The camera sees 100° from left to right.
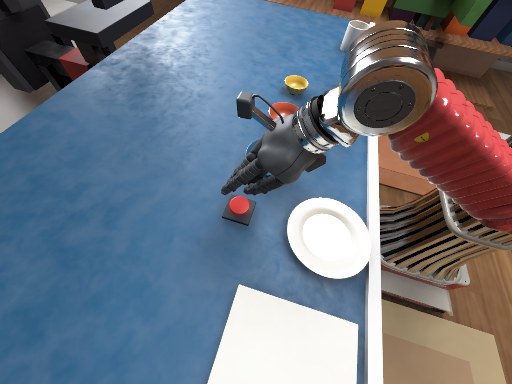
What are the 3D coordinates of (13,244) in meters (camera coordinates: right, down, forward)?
(-0.464, 0.100, 0.412)

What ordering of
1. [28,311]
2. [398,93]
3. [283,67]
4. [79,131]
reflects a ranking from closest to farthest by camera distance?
[398,93] < [28,311] < [79,131] < [283,67]

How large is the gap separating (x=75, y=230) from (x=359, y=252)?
0.580 m

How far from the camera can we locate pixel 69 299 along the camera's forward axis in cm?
37.2

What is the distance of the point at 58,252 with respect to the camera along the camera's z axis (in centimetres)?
41.1

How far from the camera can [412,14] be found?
1883mm

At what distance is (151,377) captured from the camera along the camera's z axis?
0.327m

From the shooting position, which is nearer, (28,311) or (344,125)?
(344,125)

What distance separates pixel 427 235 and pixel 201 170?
0.907 meters

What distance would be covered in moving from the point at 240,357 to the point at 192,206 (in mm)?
296

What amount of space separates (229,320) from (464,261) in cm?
98.1

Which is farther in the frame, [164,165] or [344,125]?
[164,165]

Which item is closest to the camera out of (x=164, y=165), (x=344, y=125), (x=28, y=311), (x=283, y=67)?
(x=344, y=125)

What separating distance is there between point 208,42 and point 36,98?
4.339 ft

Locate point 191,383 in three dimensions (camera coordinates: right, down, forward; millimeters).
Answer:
(-98, 291, 327)

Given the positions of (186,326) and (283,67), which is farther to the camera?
(283,67)

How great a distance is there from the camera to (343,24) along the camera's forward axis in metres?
1.100

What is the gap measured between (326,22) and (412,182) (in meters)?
1.199

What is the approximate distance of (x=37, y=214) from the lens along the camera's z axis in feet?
1.467

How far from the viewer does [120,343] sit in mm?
346

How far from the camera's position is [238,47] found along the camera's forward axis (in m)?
0.887

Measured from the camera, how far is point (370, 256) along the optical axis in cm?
44.4

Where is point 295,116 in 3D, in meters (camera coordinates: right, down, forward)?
(0.044, -0.084, 0.241)
